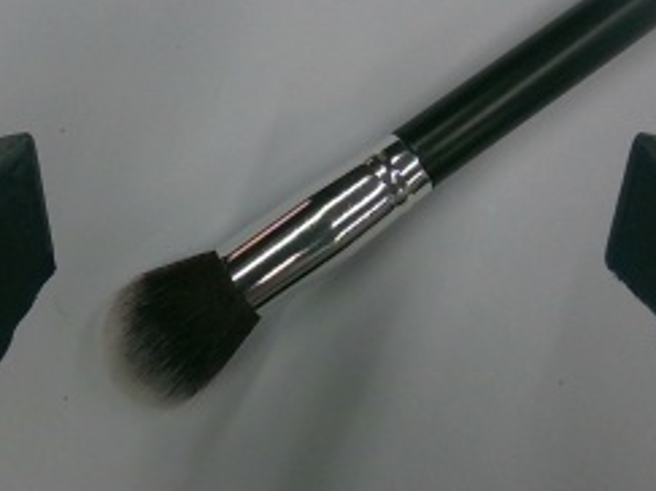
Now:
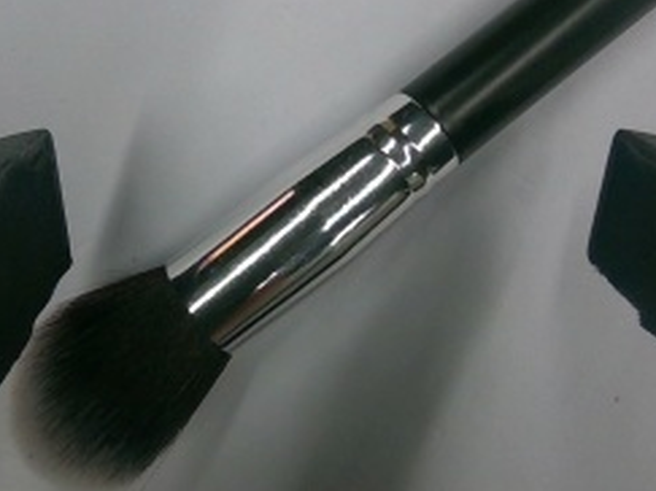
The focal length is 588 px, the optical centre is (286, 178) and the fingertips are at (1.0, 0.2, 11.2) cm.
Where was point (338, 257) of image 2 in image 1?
[340, 249]
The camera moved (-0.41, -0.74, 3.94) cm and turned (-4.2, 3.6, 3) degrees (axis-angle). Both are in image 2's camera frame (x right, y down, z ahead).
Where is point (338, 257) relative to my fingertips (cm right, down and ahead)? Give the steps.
In image 1: (340, 249)
Lens distortion: small
With the camera's turn undone = (340, 249) rotated by (4.2, -3.6, -3) degrees = (305, 203)
Parallax in y = 203 - 257 = -54 px
Pixels from centre = 203 - 178 = 25 px
Depth = (focal length * move down - pixels from centre * move ahead) / parallax = (588 * (-0.74) - 25 * 3.94) / (-54) = (-435.12 - 98.5) / (-54) = -533.62 / (-54) = 9.9 cm
Right of the camera = (x - centre x) * depth / focal length = (338 - 286) * 9.9 / 588 = 0.9 cm
Down from the camera = (y - centre y) * depth / focal length = (257 - 178) * 9.9 / 588 = 1.3 cm
Offset = (right, down, depth) - fingertips = (0.9, 1.3, 9.9) - (1.0, 0.2, 11.2) = (-0.1, 1.1, -1.3) cm
Would the fingertips close on that exact spot? yes
